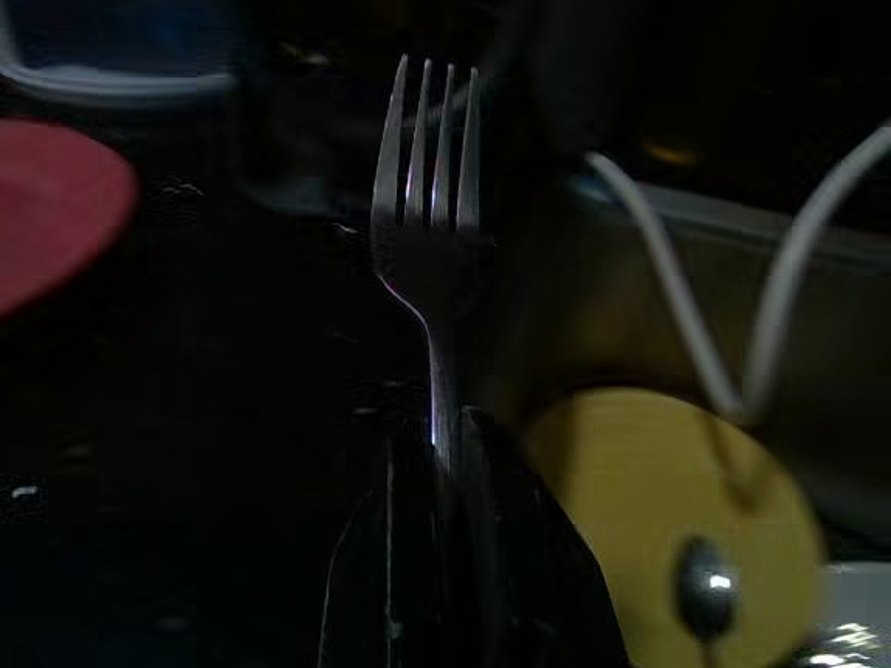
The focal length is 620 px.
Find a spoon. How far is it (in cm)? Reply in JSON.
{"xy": [705, 578], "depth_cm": 40.6}
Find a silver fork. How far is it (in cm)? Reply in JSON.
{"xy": [440, 192], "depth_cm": 14.0}
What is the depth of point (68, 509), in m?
0.185
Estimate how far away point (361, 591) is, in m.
0.069
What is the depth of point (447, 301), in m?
0.123
